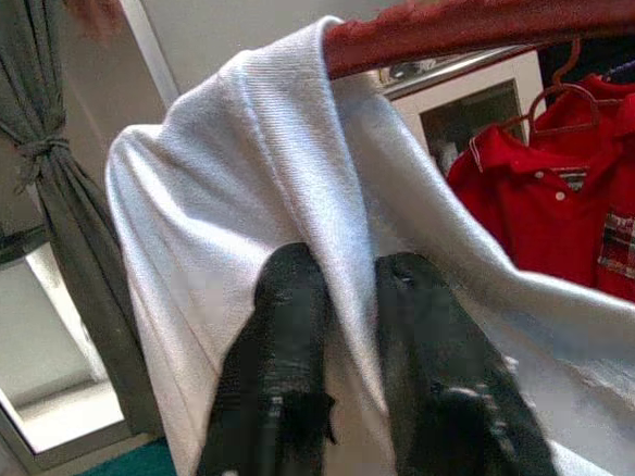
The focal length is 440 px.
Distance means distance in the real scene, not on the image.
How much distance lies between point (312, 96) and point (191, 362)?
0.081 meters

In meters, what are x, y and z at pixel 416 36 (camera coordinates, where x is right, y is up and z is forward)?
(0.016, 0.033, 0.071)

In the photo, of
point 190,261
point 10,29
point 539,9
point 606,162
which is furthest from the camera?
point 10,29

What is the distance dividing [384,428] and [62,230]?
1.189 m

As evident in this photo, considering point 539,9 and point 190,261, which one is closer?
point 539,9

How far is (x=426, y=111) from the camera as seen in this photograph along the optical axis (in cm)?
92.1

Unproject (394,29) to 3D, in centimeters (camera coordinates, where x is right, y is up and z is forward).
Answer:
(1.2, 3.4, 7.1)

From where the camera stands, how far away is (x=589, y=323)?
7.8 centimetres

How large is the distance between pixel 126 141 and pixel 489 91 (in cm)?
96.0

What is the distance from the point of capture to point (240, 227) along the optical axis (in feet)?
0.354

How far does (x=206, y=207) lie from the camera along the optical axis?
4.41 inches

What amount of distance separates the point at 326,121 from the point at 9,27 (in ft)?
3.967

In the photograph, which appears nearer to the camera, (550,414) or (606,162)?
(550,414)

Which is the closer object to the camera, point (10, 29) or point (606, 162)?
point (606, 162)

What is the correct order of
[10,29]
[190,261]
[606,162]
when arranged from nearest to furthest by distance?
[190,261]
[606,162]
[10,29]

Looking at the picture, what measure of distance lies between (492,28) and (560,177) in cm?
55.7

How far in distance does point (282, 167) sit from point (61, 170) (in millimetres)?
1169

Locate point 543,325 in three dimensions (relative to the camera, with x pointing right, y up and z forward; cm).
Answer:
(4.3, -1.7, 8.4)

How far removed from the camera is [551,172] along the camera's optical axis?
552mm

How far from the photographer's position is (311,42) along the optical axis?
77mm

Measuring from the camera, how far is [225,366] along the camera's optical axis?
6.7 centimetres

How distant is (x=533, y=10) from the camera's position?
0.064 meters

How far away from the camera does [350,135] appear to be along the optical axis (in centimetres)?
8.9
